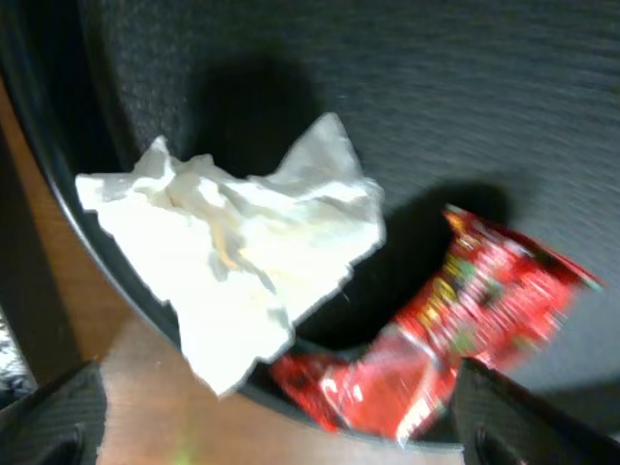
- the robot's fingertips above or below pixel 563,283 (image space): below
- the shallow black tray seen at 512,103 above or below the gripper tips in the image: above
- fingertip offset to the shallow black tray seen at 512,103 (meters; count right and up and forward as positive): (0.077, 0.049, 0.076)
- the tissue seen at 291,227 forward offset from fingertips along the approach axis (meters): 0.045
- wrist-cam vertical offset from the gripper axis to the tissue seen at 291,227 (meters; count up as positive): 0.017
